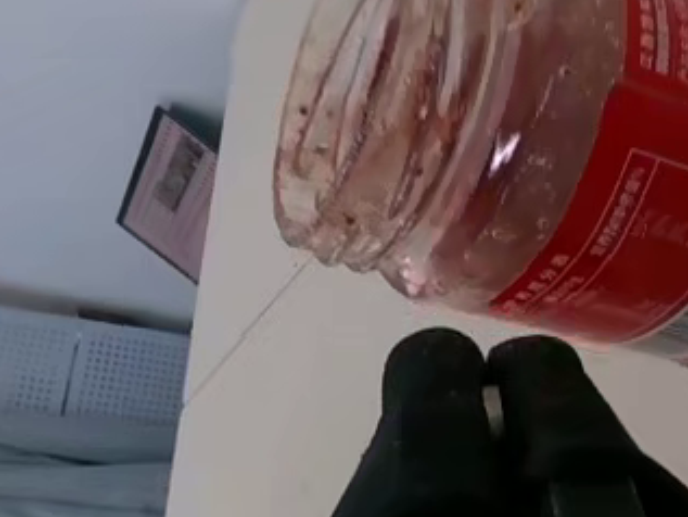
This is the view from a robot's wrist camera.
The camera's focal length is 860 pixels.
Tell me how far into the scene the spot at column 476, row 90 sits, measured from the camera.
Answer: ~10.2 cm.
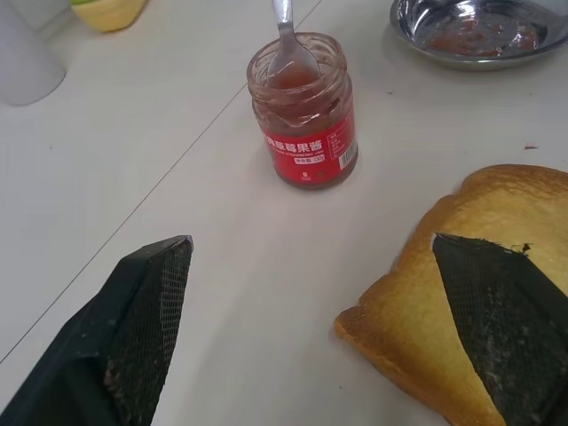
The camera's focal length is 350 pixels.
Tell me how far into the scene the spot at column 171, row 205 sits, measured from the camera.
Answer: ~25.3 cm.
